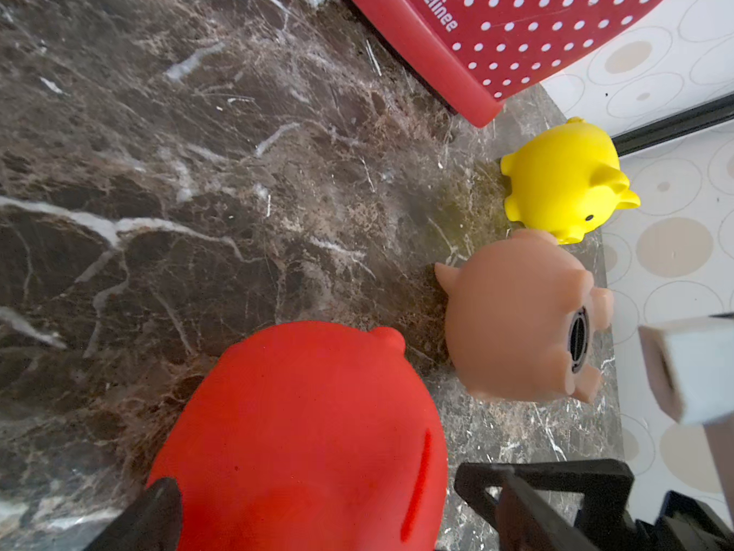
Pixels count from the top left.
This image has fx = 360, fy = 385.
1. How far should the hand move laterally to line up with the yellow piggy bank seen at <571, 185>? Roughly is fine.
9 in right
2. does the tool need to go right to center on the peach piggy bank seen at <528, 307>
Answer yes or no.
yes
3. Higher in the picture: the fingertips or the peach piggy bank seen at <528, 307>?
the peach piggy bank seen at <528, 307>
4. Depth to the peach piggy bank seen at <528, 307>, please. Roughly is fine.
about 10 in
